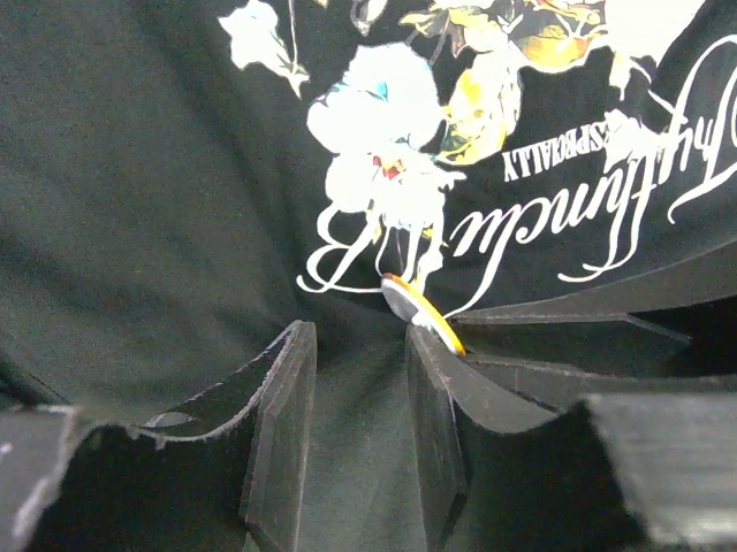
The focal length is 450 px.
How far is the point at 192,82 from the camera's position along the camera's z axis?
13.6 cm

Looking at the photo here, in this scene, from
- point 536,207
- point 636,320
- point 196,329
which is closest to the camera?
point 636,320

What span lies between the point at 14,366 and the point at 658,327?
0.605ft

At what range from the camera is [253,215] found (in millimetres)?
152

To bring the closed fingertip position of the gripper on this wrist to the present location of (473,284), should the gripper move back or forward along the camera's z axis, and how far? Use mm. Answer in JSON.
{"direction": "forward", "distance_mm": 32}

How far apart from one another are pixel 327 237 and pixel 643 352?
10.2 cm

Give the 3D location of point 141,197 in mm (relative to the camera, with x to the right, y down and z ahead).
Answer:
(-72, -25, 141)

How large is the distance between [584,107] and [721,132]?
2.87 inches

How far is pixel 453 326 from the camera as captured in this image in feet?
0.510

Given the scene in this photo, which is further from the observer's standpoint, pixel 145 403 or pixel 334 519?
pixel 334 519

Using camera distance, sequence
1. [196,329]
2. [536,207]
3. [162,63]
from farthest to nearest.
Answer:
1. [536,207]
2. [196,329]
3. [162,63]

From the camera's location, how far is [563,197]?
18.0 cm

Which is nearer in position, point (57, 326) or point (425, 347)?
point (425, 347)

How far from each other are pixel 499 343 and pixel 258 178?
9.5 centimetres

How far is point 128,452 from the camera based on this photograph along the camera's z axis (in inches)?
1.55

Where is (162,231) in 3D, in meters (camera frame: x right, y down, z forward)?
(-0.067, -0.015, 0.145)

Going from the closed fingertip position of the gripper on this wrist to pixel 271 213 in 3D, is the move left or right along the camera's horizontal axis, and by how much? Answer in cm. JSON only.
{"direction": "left", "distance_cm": 3.0}

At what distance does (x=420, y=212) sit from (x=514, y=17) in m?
0.074

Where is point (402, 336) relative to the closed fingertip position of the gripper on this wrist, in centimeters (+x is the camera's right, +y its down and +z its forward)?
(1.6, 0.4, 2.7)

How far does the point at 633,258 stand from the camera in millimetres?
199

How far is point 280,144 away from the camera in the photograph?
0.485 feet

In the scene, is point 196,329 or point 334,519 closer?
point 196,329

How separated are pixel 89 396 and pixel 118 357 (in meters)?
0.017

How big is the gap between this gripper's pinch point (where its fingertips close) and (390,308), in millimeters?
28

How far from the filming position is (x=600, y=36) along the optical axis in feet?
0.535

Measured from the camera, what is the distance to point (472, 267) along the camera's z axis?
179 millimetres

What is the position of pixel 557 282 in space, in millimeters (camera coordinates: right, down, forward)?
(80, 2, 192)
